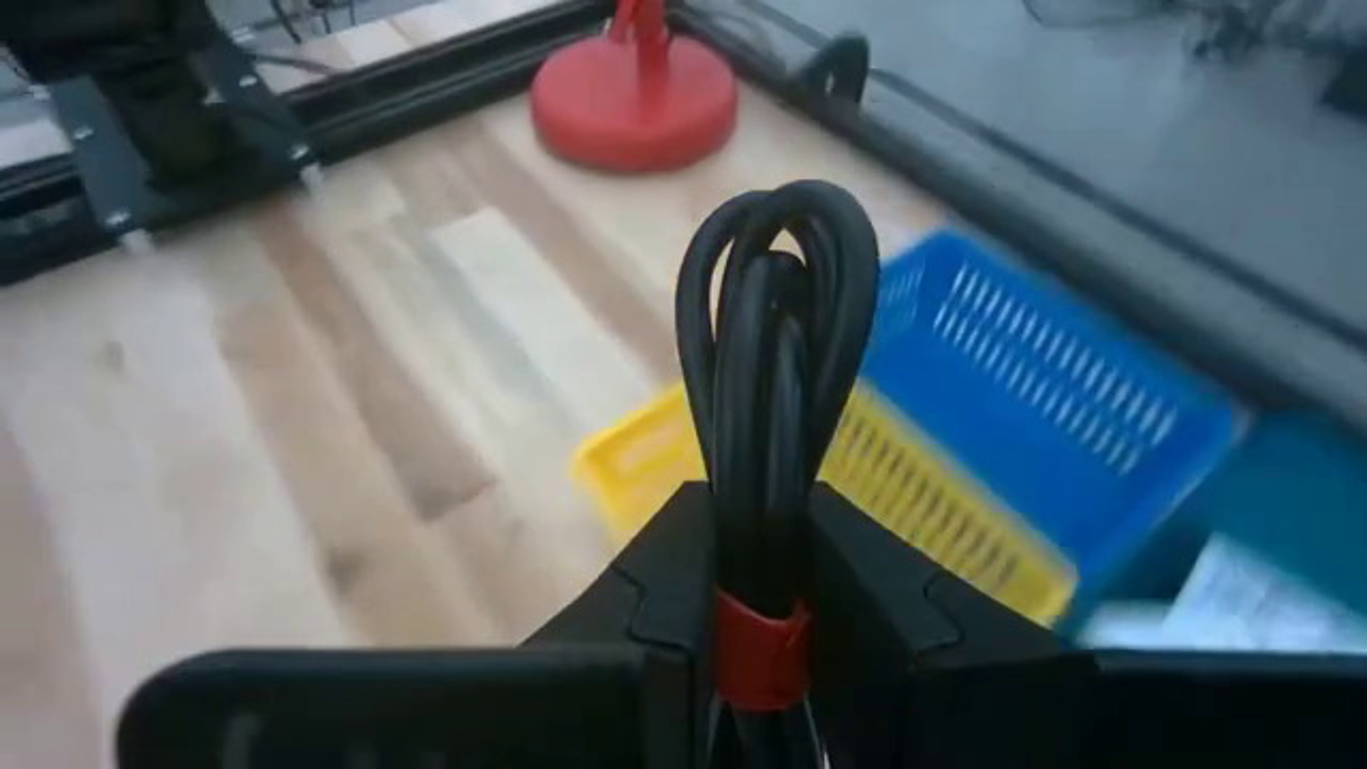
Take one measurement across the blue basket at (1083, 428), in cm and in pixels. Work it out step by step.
True span ≈ 15.7 cm
Edge pixels: (906, 255), (1174, 507)
Apparent span = √((1174 - 906)² + (507 - 255)²) = 368 px
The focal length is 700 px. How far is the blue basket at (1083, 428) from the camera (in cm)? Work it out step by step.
Depth = focal length · true span / apparent span = 700 · 15.7 / 368 = 29.9 cm
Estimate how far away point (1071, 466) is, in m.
0.327
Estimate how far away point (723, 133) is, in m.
0.485
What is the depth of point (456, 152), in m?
0.481
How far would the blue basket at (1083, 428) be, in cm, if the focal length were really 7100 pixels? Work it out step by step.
Depth = focal length · true span / apparent span = 7100 · 15.7 / 368 = 302.9 cm
